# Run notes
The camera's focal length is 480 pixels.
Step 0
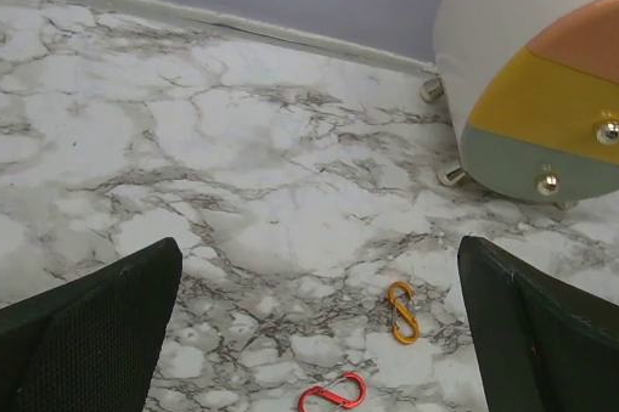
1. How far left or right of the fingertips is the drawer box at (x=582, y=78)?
Right 19.3cm.
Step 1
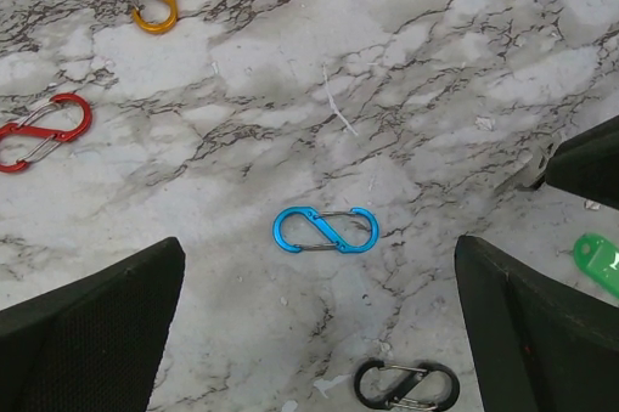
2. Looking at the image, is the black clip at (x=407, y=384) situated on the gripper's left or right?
Right.
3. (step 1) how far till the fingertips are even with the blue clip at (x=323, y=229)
5.3cm.
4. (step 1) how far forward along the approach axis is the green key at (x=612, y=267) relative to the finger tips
4.7cm.
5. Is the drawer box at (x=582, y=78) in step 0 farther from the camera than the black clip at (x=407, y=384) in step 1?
Yes.
